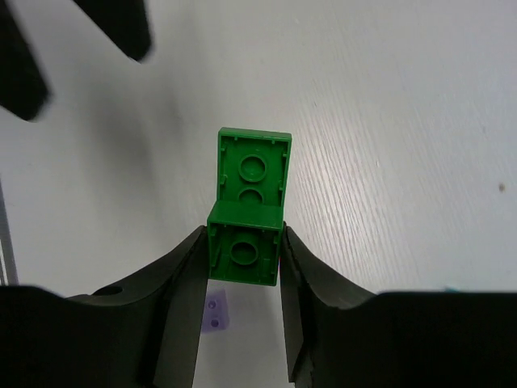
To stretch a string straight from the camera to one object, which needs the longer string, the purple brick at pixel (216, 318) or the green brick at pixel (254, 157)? The purple brick.
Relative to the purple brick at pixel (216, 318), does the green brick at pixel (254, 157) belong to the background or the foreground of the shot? The foreground.
